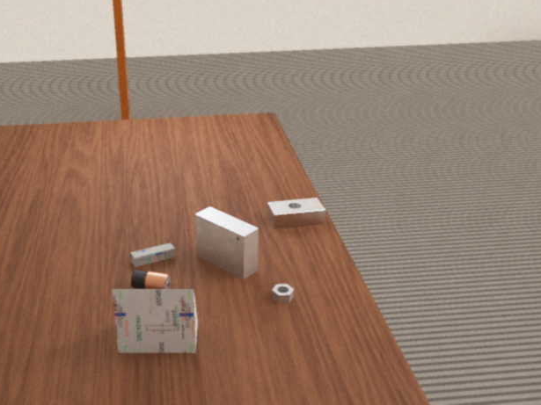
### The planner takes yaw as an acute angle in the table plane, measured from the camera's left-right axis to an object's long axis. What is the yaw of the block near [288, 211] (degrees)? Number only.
15

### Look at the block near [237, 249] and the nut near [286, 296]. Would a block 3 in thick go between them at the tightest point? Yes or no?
no

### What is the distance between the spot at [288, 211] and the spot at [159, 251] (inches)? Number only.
9

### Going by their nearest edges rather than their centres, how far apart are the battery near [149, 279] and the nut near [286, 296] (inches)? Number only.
6

